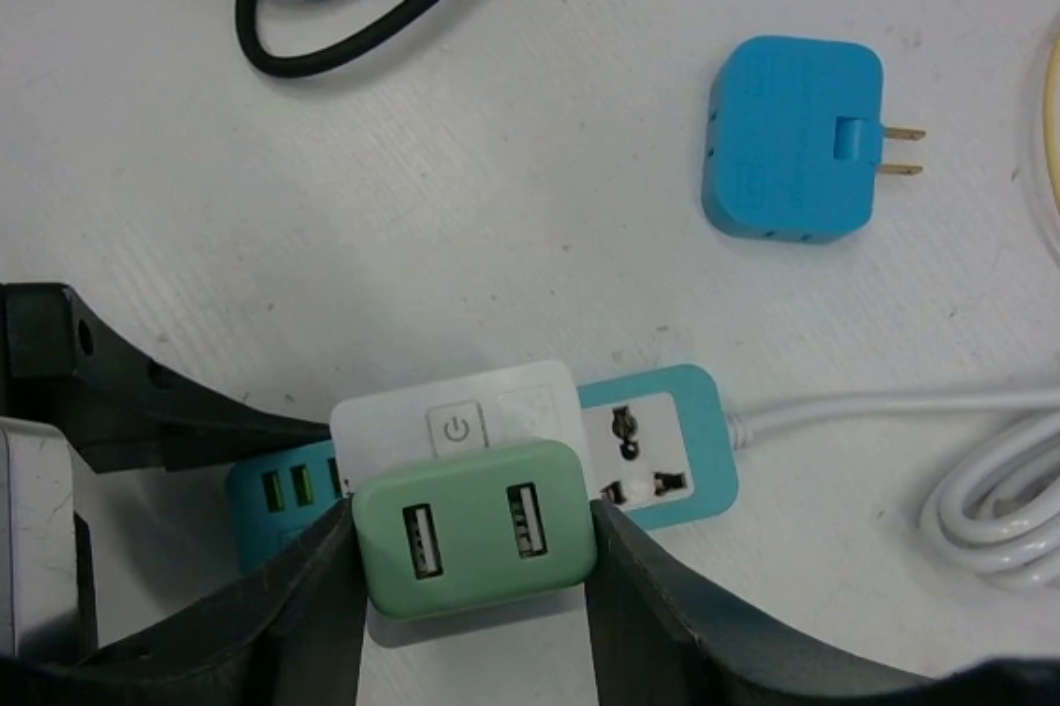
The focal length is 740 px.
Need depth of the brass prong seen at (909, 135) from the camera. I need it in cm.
25 cm
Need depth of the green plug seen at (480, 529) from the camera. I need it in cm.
13 cm
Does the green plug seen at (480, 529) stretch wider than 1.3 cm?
Yes
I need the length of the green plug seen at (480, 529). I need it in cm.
4 cm
